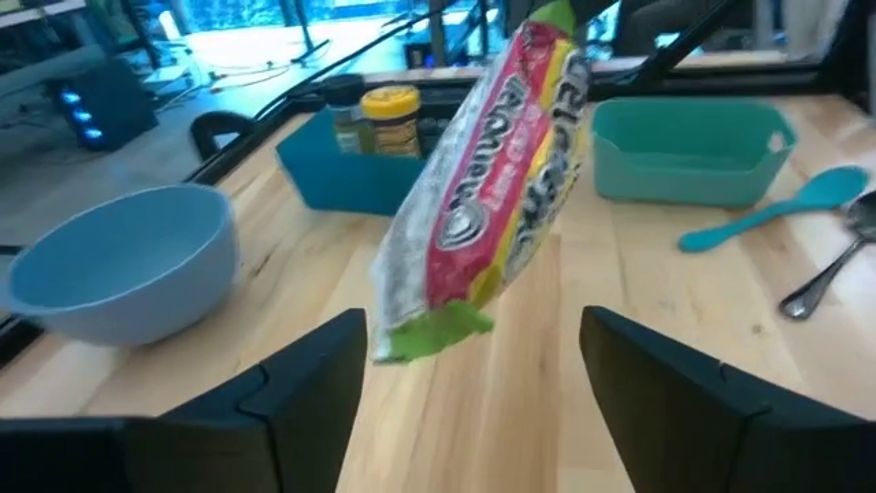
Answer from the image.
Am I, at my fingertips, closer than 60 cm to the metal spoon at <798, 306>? Yes
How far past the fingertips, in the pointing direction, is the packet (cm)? 3.8 cm
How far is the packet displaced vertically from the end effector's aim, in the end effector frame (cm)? Up by 2.0 cm
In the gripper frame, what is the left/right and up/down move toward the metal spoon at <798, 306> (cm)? Right by 22.2 cm, down by 7.6 cm
